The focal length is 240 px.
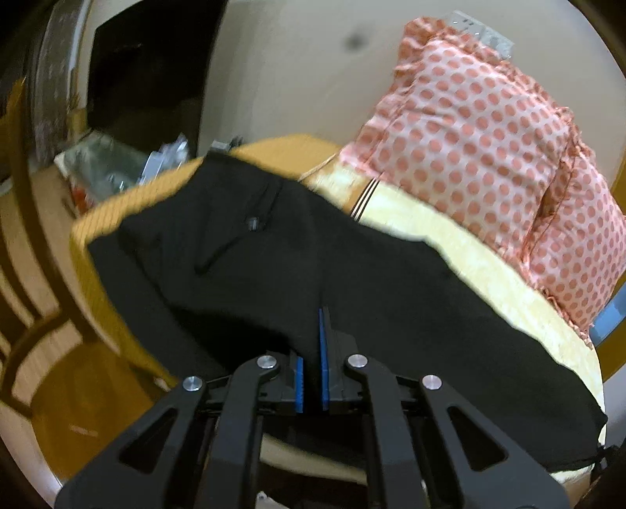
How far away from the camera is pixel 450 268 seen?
252mm

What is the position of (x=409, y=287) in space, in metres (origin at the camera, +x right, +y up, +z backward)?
(0.084, -0.027, -0.198)

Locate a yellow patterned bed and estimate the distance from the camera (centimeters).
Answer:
(488,282), 31.8 centimeters

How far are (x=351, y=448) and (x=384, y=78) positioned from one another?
685 millimetres

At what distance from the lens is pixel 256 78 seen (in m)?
0.584

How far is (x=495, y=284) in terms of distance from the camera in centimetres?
32.3

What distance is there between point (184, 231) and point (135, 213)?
0.197 ft

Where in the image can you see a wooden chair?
(31, 313)

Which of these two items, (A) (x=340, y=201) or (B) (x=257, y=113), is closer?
(A) (x=340, y=201)

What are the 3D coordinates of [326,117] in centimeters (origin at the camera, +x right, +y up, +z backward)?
(3.8, 38.4, -58.8)

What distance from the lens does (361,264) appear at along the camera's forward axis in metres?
0.198

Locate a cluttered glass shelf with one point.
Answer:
[109,168]

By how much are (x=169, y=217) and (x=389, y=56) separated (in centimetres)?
61.5

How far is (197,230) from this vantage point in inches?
6.71

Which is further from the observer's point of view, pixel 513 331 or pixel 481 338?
pixel 513 331

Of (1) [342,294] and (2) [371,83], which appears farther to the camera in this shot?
(2) [371,83]

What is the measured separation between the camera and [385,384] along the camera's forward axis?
0.061 m

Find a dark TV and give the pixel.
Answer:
[148,71]

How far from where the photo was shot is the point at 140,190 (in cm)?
23.7

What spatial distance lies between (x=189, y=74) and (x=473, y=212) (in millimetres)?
809

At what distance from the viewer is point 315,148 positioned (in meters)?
0.496
